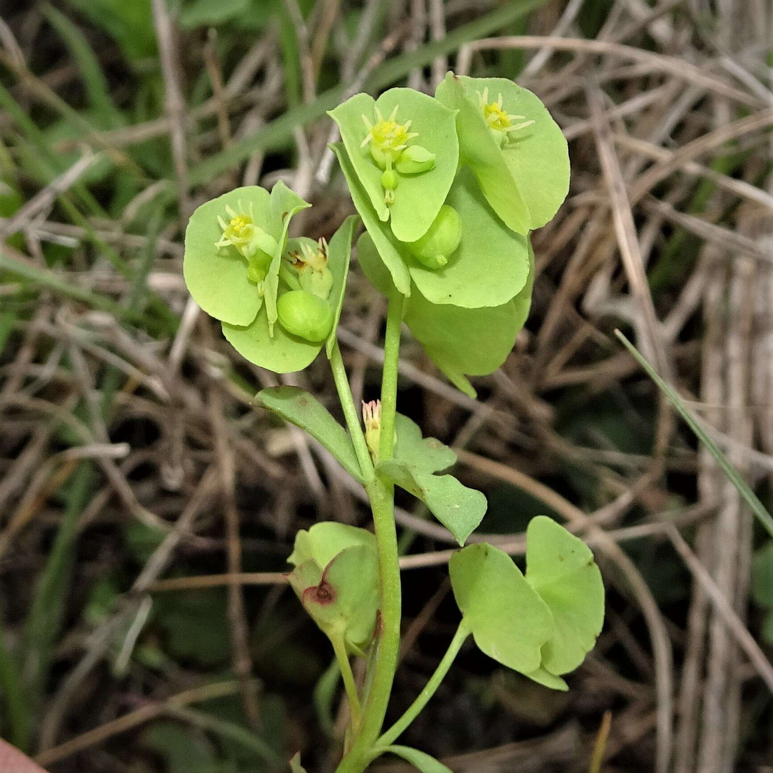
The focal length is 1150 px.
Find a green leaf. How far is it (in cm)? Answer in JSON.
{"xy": [456, 325], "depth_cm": 7.2}
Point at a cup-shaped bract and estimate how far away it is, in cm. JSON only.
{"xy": [467, 264], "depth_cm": 6.7}
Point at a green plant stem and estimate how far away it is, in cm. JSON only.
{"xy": [390, 375], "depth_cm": 6.9}
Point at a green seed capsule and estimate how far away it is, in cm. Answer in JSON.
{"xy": [438, 239], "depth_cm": 6.6}
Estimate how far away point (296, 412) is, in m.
0.067
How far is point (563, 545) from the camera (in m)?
0.071
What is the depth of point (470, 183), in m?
0.068
